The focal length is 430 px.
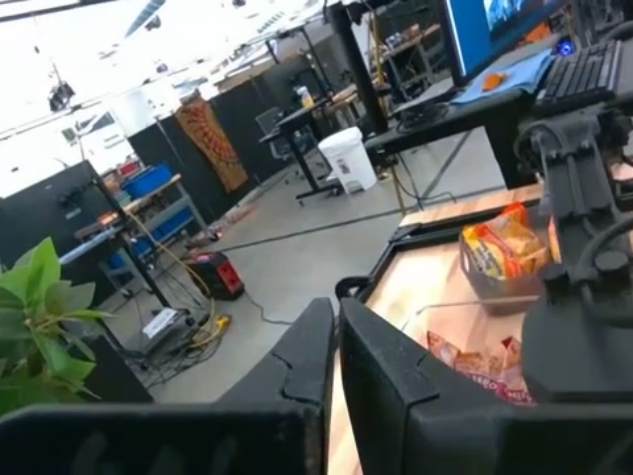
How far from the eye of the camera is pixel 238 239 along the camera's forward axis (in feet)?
16.648

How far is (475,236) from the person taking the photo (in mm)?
644

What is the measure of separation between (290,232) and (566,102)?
11.522 ft

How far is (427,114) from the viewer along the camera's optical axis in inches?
48.06

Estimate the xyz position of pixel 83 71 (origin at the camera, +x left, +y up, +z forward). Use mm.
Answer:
(2466, 1751, 4390)

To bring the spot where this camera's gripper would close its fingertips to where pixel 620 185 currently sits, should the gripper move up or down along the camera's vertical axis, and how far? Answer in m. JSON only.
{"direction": "up", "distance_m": 0.102}

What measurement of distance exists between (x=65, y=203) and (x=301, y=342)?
3.542 meters

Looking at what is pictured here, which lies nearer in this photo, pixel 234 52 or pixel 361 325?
pixel 361 325

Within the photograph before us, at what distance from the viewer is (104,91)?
178.96 inches

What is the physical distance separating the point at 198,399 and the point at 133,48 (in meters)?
4.059

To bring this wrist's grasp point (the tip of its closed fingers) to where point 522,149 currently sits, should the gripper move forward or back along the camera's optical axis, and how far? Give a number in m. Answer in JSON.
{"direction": "forward", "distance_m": 0.318}

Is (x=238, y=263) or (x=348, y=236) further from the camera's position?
(x=238, y=263)

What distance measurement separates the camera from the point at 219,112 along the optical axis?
18.378ft

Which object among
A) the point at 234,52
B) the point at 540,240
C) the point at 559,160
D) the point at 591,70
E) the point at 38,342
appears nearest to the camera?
the point at 38,342

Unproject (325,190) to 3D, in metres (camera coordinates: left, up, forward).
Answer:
(-0.089, 0.529, 4.874)

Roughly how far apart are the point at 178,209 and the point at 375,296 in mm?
4842

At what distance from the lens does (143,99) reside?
503.3 cm

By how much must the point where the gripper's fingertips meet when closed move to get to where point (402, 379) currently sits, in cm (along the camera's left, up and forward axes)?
(-0.8, -0.2, -4.4)

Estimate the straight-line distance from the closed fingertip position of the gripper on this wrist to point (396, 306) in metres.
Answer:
0.643

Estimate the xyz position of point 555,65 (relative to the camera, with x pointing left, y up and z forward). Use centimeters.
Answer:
(-65.2, 47.0, 119.3)

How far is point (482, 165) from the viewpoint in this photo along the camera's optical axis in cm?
352.6

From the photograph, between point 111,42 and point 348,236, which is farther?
point 111,42

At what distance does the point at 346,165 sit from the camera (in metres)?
4.358

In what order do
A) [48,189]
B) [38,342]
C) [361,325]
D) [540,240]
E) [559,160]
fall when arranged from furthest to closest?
[48,189], [540,240], [559,160], [38,342], [361,325]

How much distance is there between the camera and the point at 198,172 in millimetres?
5603

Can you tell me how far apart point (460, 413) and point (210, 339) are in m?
3.186

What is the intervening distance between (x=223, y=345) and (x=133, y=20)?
3789mm
